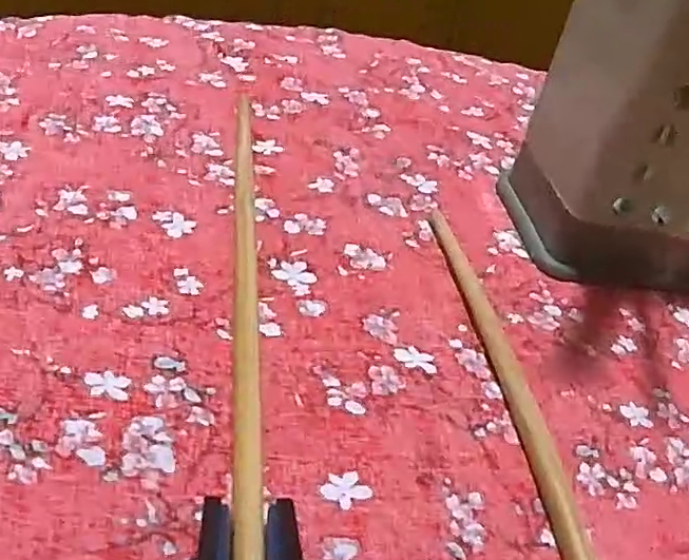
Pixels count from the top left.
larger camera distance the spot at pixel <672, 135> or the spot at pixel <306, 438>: spot at pixel <672, 135>
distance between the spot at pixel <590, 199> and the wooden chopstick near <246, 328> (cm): 11.4
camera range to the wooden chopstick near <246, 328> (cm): 15.7
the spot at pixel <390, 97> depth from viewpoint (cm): 27.6
